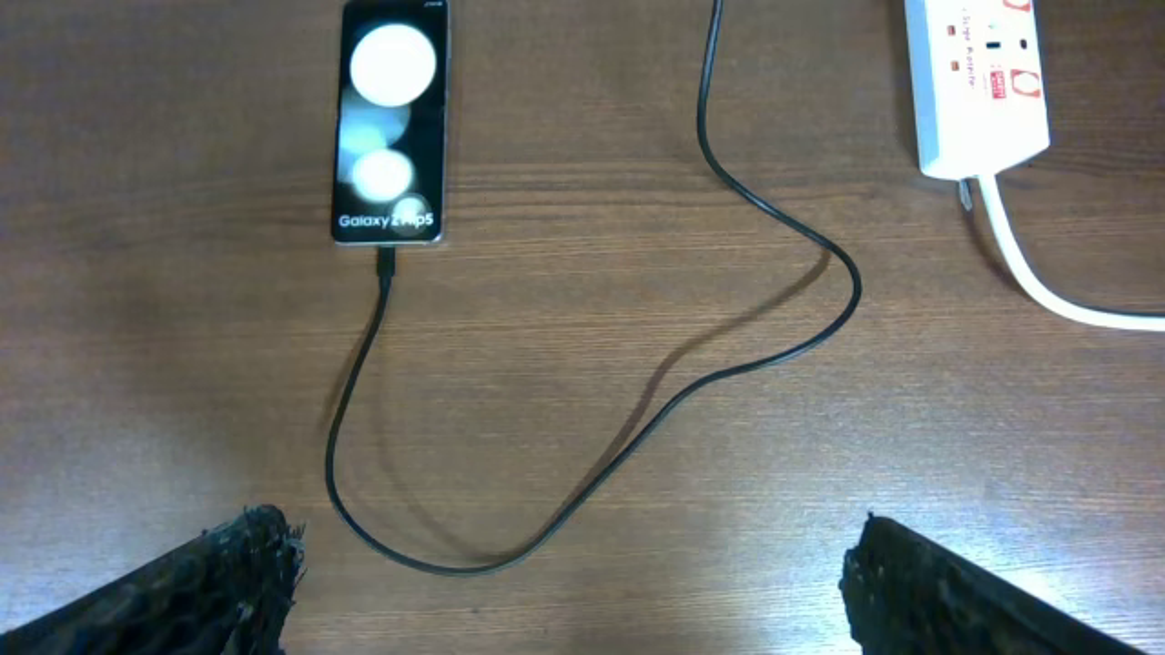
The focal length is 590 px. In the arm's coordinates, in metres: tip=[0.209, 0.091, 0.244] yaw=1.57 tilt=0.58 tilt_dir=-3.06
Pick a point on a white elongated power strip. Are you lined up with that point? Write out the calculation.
White elongated power strip: pixel (976, 71)
Spot straight below the gripper: (601, 450)
Gap right in the image ≈ 0.220 m
Gap up in the image ≈ 0.222 m
Image right, in the arm's axes = (cos(yaw), sin(yaw)) = (cos(1.57), sin(1.57)) = (0.001, 1.000)
Image up, in the arm's axes = (-sin(yaw), cos(yaw)) = (-1.000, 0.001)
Move = gap right * image right + gap up * image up = 0.220 * (0.001, 1.000) + 0.222 * (-1.000, 0.001) = (-0.222, 0.220) m
New position = tip + move = (0.209, 0.091) + (-0.222, 0.220) = (-0.013, 0.311) m
Distance to move = sqrt((-0.222)^2 + 0.220^2) = 0.313 m
Lined up (within 0.02 m)? 0.313 >= 0.02, so no
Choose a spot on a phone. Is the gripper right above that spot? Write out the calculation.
Phone: pixel (394, 33)
Spot straight below the gripper: (601, 450)
Gap right in the image ≈ -0.136 m
Gap up in the image ≈ 0.266 m
Image right, in the arm's axes = (cos(yaw), sin(yaw)) = (cos(1.57), sin(1.57)) = (0.001, 1.000)
Image up, in the arm's axes = (-sin(yaw), cos(yaw)) = (-1.000, 0.001)
Move = gap right * image right + gap up * image up = -0.136 * (0.001, 1.000) + 0.266 * (-1.000, 0.001) = (-0.266, -0.136) m
New position = tip + move = (0.209, 0.091) + (-0.266, -0.136) = (-0.057, -0.045) m
Distance to move = sqrt((-0.266)^2 + (-0.136)^2) = 0.299 m
Lined up (within 0.02 m)? 0.299 >= 0.02, so no
